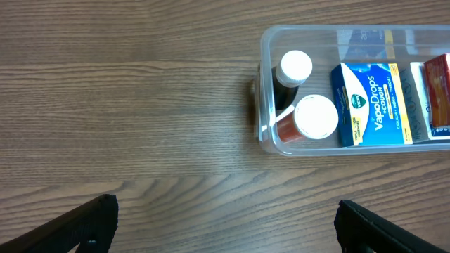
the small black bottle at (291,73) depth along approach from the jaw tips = 0.135 meters.
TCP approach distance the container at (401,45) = 0.215 meters.
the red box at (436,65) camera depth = 0.276 meters.
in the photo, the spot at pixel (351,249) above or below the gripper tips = Below.
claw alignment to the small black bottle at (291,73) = 0.059 meters to the right; 0.025 meters up.
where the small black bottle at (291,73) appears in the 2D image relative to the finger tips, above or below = Above.
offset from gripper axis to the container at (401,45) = 0.209 meters to the right; 0.041 meters up.
